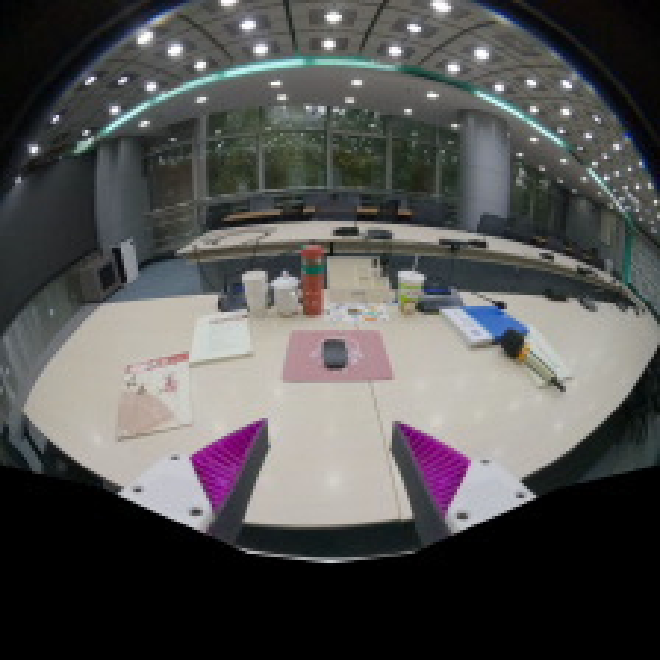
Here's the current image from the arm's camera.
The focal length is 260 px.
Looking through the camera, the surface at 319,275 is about 0.78 m away.
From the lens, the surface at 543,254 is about 2.17 m away.
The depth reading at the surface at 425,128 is 4.12 m.
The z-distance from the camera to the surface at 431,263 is 2.65 m.
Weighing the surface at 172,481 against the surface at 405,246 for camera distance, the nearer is the surface at 172,481.
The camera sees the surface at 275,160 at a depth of 4.32 m.
